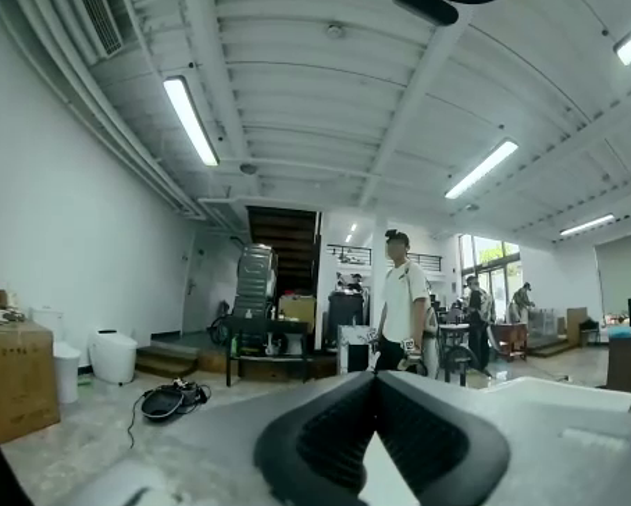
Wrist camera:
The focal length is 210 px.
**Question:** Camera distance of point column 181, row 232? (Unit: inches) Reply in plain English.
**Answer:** Seen from the camera, point column 181, row 232 lies at a depth of 148.0 inches.

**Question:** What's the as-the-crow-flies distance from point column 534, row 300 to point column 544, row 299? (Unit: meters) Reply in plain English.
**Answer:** In the real scene, point column 534, row 300 and point column 544, row 299 are separated by 0.290 meters, point to point.

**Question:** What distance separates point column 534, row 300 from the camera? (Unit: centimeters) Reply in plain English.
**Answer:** Measured from the camera, point column 534, row 300 is 363.0 centimeters away.

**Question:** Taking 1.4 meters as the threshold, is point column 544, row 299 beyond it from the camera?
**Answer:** Yep.

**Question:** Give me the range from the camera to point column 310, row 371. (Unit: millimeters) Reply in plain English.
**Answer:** The camera sees point column 310, row 371 at a depth of 2669 millimeters.

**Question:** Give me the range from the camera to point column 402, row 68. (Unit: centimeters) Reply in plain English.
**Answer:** Relative to the camera, point column 402, row 68 sits at a depth of 129.7 centimeters.

